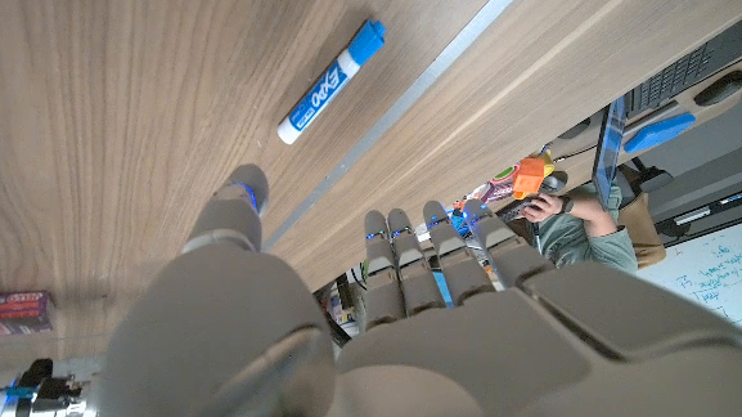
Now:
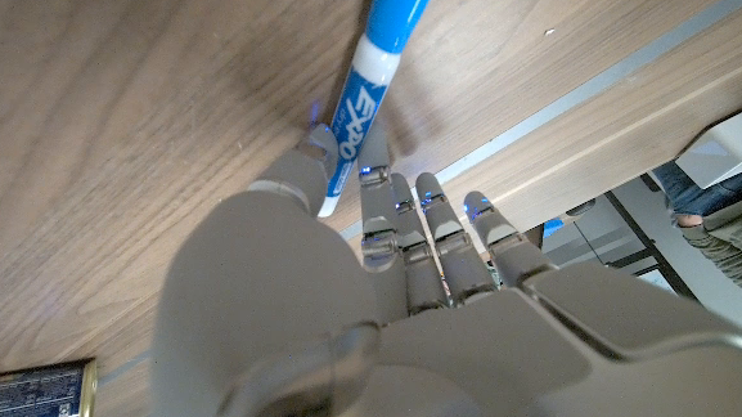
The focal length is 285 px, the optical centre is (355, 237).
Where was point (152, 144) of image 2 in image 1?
[214, 165]
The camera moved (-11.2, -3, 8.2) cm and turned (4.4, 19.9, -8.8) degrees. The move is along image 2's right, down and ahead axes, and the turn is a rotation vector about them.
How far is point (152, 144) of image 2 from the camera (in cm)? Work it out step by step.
In image 1: (214, 165)
Lens distortion: small, but non-square pixels can throw off triangulation
Depth by eye ≈ 12.3 cm
